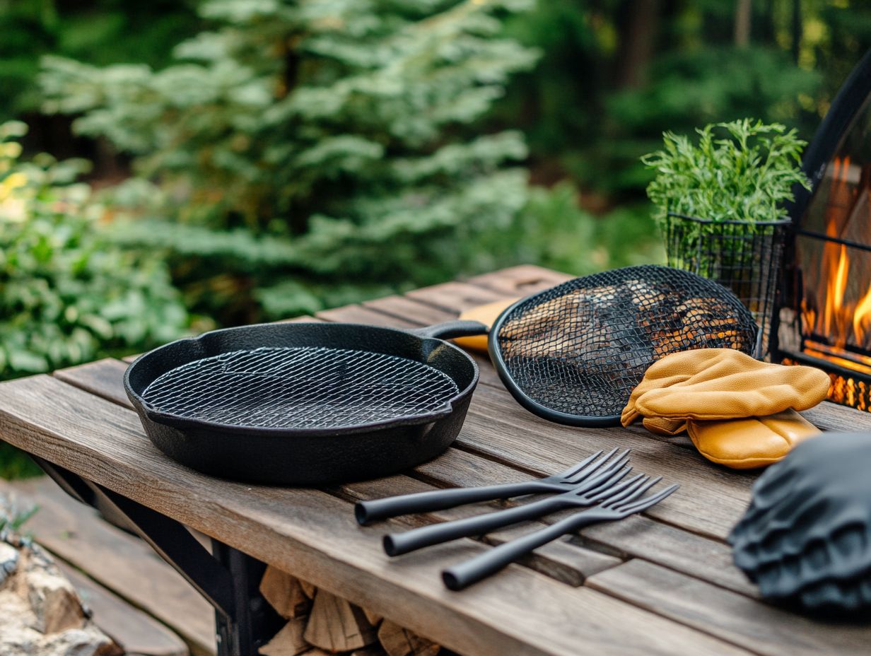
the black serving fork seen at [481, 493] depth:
104 centimeters
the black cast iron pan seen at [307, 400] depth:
121 centimeters
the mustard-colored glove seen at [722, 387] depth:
114 centimeters
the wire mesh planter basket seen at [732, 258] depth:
139 centimeters
